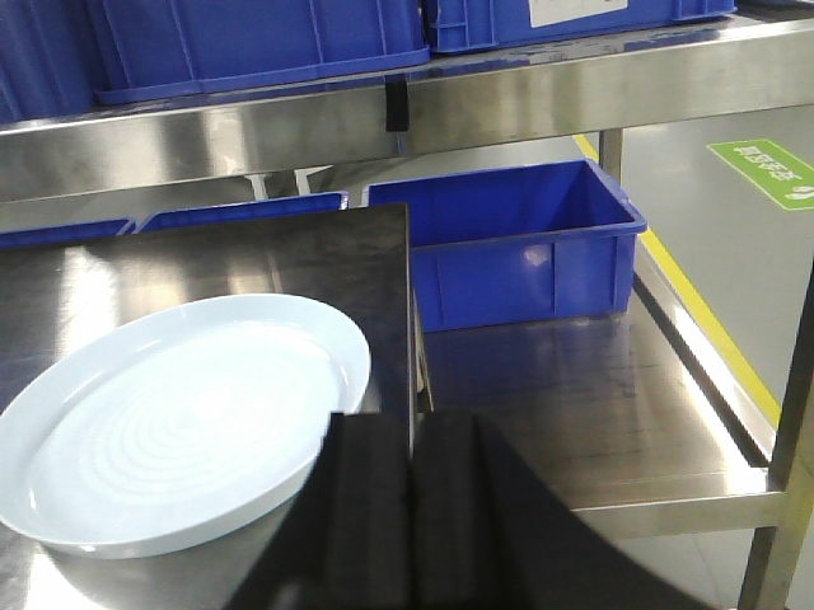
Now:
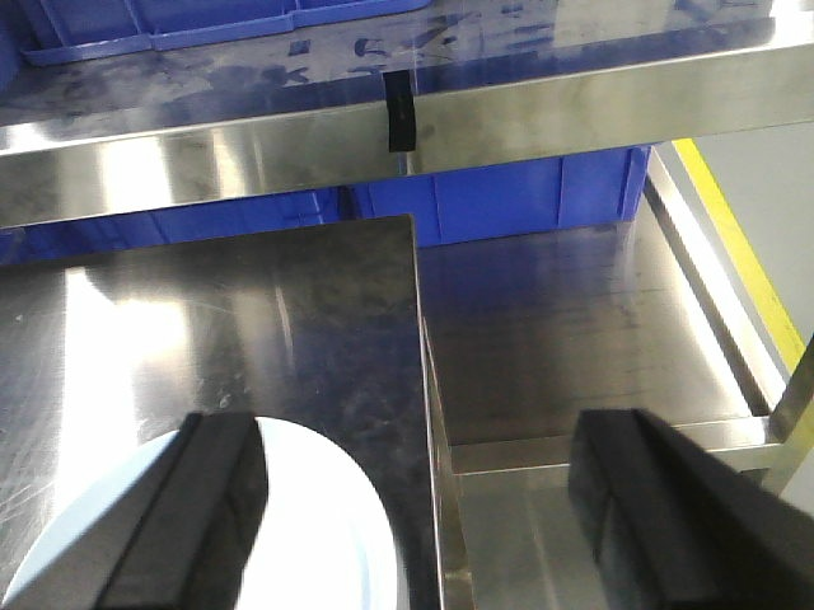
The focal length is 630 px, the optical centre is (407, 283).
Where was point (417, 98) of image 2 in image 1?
[410, 83]
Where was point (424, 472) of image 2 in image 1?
[402, 336]
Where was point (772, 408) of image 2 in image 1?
[770, 459]
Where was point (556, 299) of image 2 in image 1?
[554, 373]
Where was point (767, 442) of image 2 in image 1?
[768, 491]
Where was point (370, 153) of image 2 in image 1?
[371, 132]
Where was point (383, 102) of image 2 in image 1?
[382, 86]
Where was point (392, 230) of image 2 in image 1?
[388, 211]
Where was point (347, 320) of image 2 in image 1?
[344, 258]
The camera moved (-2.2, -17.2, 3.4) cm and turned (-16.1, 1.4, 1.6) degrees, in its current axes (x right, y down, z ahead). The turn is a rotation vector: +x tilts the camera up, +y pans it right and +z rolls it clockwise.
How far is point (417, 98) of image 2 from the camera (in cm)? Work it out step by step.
Same point in image 1: (410, 83)
Lens distortion: small
Corrected for the turn = (410, 83) rotated by (16.1, -1.4, -1.6) degrees = (385, -137)
Disparity in y = -137 - 98 = -235 px
Pixels from centre = -137 - 283 = -420 px
Depth = (focal length · move down - pixels from centre · move ahead) / disparity = (630 · (-17.2) - (-420) · 3.4) / (-235) = (-10836 - (-1428)) / (-235) = -9408 / (-235) = 40.0 cm
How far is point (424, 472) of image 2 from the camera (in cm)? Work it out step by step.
Same point in image 1: (402, 336)
Lens distortion: small
Corrected for the turn = (402, 336) rotated by (16.1, -1.4, -1.6) degrees = (385, 158)
Disparity in y = 158 - 472 = -314 px
Pixels from centre = 158 - 283 = -125 px
Depth = (focal length · move down - pixels from centre · move ahead) / disparity = (630 · (-17.2) - (-125) · 3.4) / (-314) = (-10836 - (-425)) / (-314) = -10411 / (-314) = 33.2 cm
